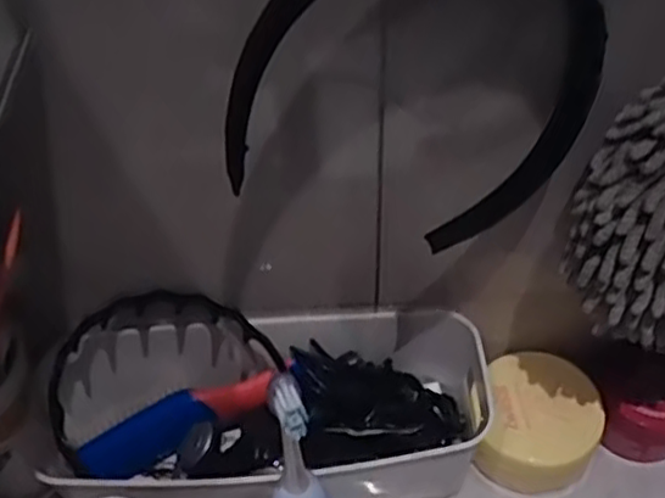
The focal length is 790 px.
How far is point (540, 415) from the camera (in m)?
0.497
